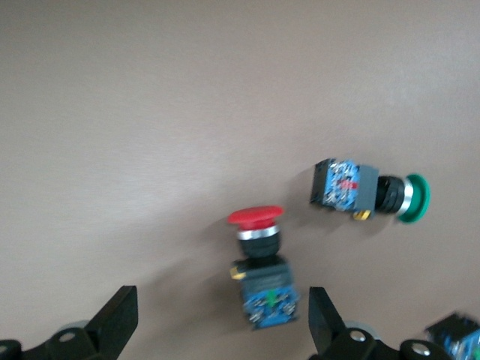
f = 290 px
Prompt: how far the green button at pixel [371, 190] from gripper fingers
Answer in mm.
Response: Around 133 millimetres to the green button at pixel [371, 190].

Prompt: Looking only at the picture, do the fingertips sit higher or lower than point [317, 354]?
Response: The fingertips are higher in the picture.

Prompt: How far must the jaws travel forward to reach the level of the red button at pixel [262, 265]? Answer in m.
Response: About 0.039 metres, forward only.

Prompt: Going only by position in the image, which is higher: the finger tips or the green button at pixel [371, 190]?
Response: In the image, the green button at pixel [371, 190] appears higher than the finger tips.

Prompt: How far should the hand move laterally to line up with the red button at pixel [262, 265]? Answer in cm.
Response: That's 2.4 centimetres right.

